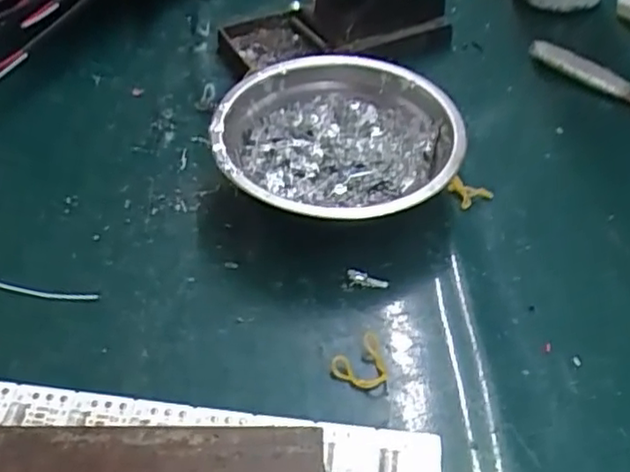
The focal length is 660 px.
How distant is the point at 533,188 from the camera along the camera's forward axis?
14.28 inches

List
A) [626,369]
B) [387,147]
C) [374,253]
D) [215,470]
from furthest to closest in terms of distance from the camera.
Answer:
[387,147], [374,253], [626,369], [215,470]

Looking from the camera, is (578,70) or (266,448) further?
(578,70)

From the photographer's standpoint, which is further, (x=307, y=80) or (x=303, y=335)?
(x=307, y=80)

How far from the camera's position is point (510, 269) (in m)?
0.327

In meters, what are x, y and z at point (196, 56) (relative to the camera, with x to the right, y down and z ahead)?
(-0.083, -0.125, 0.460)

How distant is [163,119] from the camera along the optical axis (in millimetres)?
412

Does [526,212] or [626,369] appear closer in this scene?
[626,369]

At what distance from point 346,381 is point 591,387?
10.5cm

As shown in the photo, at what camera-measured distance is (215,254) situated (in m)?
0.335

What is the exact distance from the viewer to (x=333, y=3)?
423 millimetres

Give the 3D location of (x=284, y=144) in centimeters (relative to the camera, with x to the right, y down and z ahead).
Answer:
(-1.7, -5.1, 36.9)

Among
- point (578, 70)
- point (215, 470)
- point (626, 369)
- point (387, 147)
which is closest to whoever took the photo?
point (215, 470)

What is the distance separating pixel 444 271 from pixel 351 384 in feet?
0.257

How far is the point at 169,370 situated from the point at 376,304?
3.93 inches

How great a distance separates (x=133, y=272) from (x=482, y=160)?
0.660 ft

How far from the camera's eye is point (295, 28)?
466 millimetres

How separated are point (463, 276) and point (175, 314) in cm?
14.0

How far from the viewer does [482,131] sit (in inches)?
15.46

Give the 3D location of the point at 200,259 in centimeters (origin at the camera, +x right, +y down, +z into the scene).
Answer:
(-5.8, 1.2, 33.5)

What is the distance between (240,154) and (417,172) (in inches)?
3.75

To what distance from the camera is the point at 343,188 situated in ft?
1.154

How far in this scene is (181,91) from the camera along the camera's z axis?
425mm
